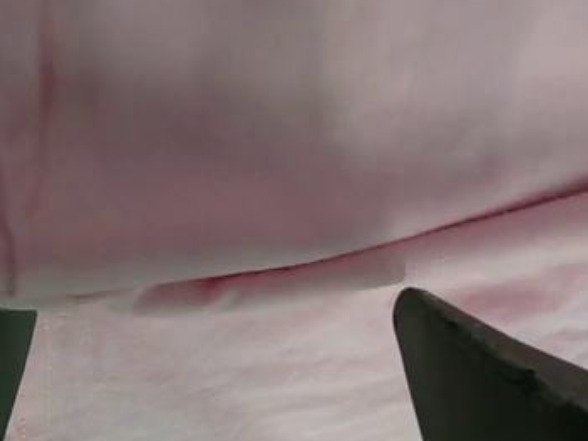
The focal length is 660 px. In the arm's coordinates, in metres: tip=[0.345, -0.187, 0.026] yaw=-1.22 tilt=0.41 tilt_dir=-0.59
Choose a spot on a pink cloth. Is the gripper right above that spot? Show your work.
Pink cloth: pixel (276, 65)
Spot straight below the gripper: (196, 276)
Offset right in the image ≈ 0.021 m
Offset up in the image ≈ 0.048 m
Image right, in the arm's axes = (cos(yaw), sin(yaw)) = (cos(-1.22), sin(-1.22)) = (0.344, -0.939)
Image up, in the arm's axes = (-sin(yaw), cos(yaw)) = (0.939, 0.344)
Move = offset right × image right + offset up × image up = 0.021 × (0.344, -0.939) + 0.048 × (0.939, 0.344) = (0.052, -0.003) m
Target = tip + move = (0.345, -0.187) + (0.052, -0.003) = (0.397, -0.190) m
Length of the move = √(0.052² + (-0.003)²) = 0.052 m
Lined up (within 0.02 m)? 0.052 ≥ 0.02, so no
